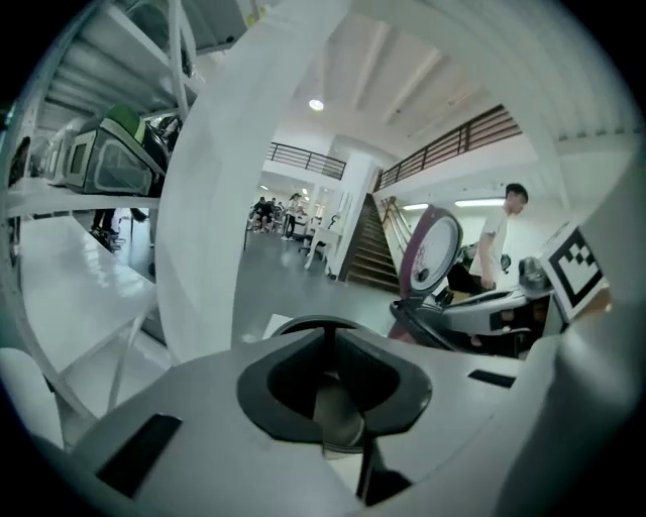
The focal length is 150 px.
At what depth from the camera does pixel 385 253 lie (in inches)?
135.56

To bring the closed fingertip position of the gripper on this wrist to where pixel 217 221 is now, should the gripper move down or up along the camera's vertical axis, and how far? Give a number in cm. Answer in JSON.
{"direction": "up", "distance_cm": 15.5}

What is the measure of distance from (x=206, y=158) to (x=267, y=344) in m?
0.48

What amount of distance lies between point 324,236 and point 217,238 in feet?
7.37

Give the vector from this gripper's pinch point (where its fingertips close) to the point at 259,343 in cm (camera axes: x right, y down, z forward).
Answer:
(-4.6, -0.3, -3.4)

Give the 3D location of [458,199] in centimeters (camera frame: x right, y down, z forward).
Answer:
(302.7, -130.8, 272.8)

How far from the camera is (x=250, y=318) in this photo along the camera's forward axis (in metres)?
1.22

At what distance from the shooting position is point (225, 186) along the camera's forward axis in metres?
0.36

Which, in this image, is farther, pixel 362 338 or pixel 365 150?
pixel 365 150

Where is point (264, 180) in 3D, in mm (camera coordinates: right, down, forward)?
(-2362, -2907, 5226)

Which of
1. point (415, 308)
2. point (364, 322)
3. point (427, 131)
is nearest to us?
point (415, 308)

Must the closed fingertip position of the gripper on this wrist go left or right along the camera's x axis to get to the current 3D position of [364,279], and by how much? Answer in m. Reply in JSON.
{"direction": "right", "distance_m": 0.705}

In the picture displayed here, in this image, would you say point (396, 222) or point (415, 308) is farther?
point (396, 222)

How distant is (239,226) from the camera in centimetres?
52.9

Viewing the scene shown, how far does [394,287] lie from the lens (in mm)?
2859

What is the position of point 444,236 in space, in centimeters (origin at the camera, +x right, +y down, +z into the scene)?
(35.4, -5.9, 39.0)

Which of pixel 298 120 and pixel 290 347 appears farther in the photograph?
pixel 298 120

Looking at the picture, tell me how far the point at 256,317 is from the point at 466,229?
414.2cm

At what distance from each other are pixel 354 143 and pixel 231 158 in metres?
6.45

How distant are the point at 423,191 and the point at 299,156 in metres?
4.52

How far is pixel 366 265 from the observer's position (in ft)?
10.08

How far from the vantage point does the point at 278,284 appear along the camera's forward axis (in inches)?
76.81

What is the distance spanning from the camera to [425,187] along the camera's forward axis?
2.99m

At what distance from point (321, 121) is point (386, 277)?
19.359 feet

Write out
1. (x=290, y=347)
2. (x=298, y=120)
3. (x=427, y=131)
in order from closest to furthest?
(x=290, y=347) < (x=427, y=131) < (x=298, y=120)

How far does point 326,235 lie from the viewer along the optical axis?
261.3 cm

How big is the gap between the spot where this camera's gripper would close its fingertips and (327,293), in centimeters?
204.9
